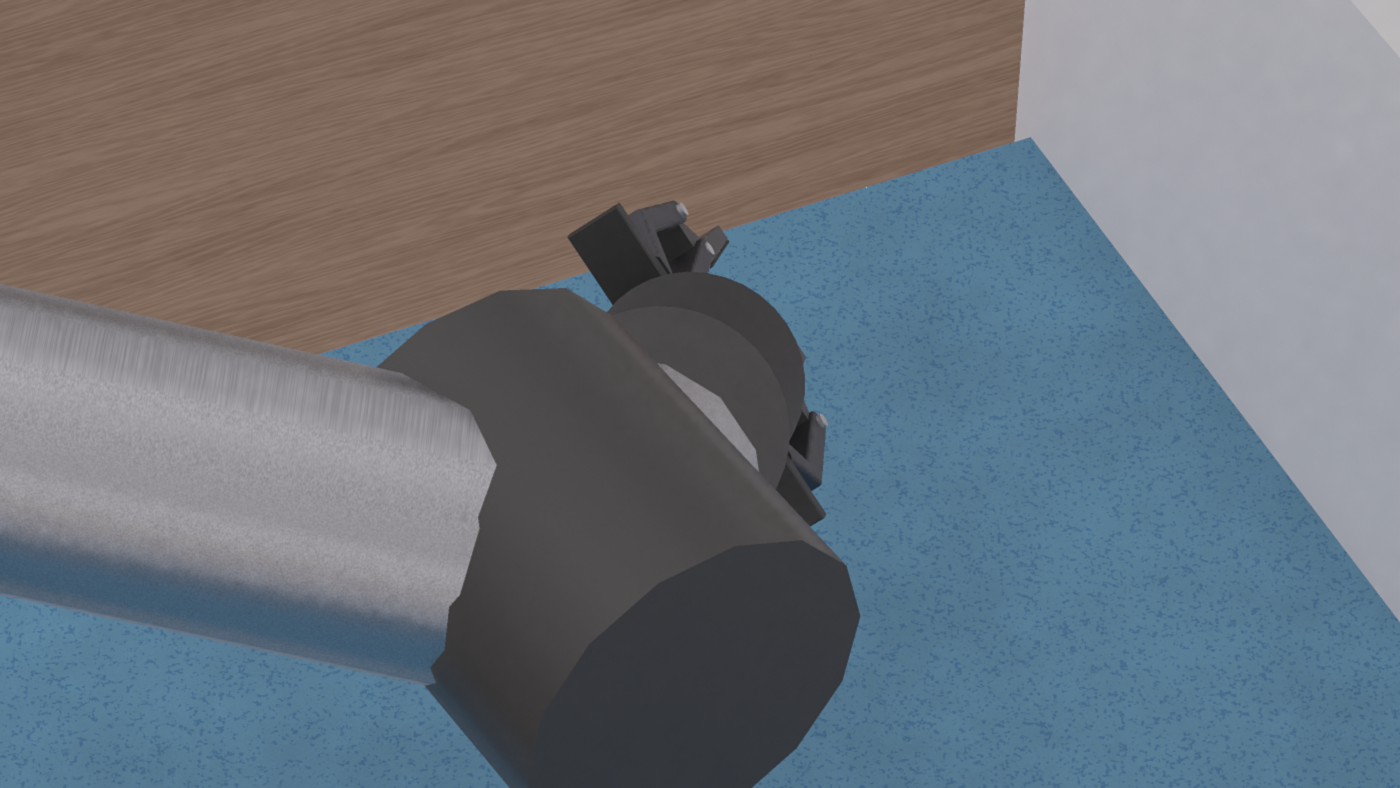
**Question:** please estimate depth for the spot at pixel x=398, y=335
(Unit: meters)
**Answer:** 1.77 m from the camera.

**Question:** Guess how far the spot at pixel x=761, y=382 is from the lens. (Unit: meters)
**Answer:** 1.39 m or so.

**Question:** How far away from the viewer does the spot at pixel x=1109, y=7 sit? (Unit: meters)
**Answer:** 1.75 m.

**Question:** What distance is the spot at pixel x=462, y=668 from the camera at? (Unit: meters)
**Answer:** The spot at pixel x=462, y=668 sits about 1.24 m away.

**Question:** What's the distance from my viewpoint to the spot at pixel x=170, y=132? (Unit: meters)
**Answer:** Close to 3.03 m.

